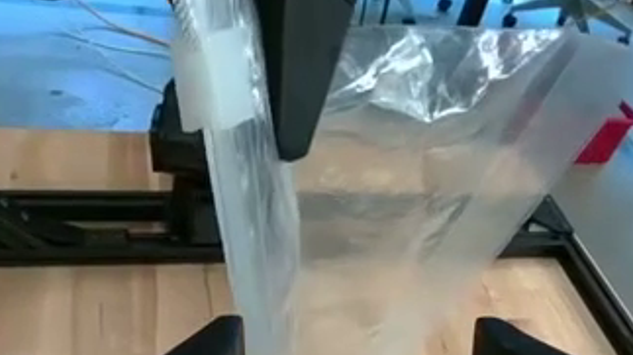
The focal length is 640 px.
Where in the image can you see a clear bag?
[312, 252]

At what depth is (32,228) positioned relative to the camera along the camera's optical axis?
497mm

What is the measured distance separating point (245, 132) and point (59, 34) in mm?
2490

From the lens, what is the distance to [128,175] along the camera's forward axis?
62.1cm

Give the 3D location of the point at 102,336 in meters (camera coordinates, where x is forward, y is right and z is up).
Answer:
(0.475, -0.164, -0.122)

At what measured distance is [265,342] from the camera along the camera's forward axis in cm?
11.0

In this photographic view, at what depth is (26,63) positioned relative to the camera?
2.165 m

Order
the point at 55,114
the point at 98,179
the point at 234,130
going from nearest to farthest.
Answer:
the point at 234,130
the point at 98,179
the point at 55,114

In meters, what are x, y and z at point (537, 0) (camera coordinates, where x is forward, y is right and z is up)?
(3.354, 1.131, 0.894)

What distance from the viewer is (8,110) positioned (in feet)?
6.378

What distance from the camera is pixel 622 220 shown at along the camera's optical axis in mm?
2252

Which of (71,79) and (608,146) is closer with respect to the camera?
(71,79)

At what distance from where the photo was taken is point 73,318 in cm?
48.2

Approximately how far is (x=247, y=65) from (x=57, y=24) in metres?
2.548

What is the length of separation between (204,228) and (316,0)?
1.424 feet

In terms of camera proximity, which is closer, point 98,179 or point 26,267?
point 26,267

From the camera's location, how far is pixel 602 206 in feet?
7.521

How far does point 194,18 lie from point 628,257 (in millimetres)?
2279
